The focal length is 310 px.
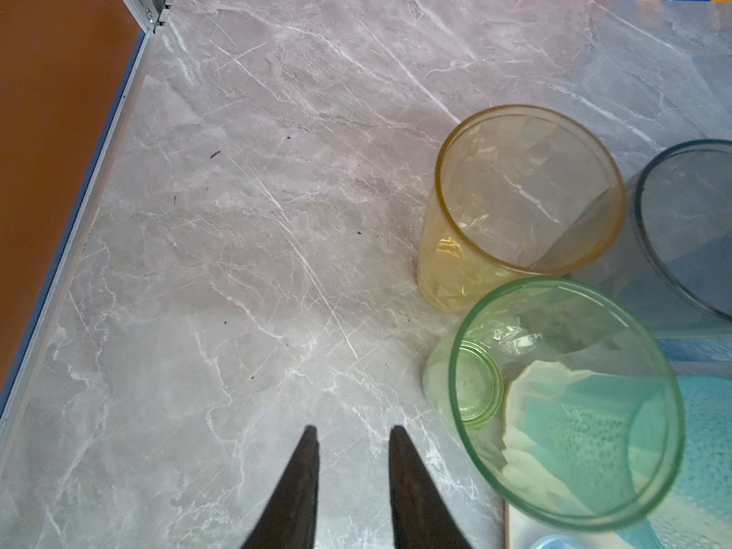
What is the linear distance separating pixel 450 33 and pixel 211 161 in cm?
30.4

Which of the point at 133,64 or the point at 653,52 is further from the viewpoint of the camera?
the point at 133,64

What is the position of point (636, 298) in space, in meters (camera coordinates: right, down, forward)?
(0.125, 0.010, 0.148)

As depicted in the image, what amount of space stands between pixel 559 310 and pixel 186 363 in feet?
0.889

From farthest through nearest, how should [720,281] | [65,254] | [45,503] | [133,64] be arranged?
[133,64] > [65,254] > [45,503] > [720,281]

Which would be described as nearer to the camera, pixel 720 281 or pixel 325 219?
pixel 720 281

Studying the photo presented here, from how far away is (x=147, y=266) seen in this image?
0.923ft

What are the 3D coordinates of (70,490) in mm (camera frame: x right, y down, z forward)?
(-229, 157, 232)

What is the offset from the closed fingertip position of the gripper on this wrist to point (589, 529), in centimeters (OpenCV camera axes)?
(7.9, 3.0, 1.2)

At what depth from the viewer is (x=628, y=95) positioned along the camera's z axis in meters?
0.330

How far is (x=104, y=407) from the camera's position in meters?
0.248

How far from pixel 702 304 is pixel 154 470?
0.342 metres

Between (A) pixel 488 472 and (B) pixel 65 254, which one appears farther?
(B) pixel 65 254

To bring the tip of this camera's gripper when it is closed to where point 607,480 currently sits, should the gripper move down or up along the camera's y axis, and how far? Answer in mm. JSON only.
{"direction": "down", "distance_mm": 28}

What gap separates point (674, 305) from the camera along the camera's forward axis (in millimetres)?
135

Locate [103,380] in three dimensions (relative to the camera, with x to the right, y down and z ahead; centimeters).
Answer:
(-22.3, 8.4, 25.4)

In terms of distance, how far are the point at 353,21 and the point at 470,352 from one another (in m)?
0.375

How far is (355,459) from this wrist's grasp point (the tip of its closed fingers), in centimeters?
16.5

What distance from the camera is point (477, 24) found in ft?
1.185

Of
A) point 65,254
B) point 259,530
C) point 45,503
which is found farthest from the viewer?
point 65,254

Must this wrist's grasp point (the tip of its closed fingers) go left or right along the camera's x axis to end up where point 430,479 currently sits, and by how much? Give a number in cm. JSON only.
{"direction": "right", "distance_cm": 1.9}

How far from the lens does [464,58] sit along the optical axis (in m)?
0.347

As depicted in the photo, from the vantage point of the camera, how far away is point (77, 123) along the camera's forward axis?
1.115 feet

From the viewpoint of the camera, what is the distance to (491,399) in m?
0.246

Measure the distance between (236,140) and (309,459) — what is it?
323mm

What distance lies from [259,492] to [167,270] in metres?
0.195

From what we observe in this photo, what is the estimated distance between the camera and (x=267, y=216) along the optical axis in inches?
11.59
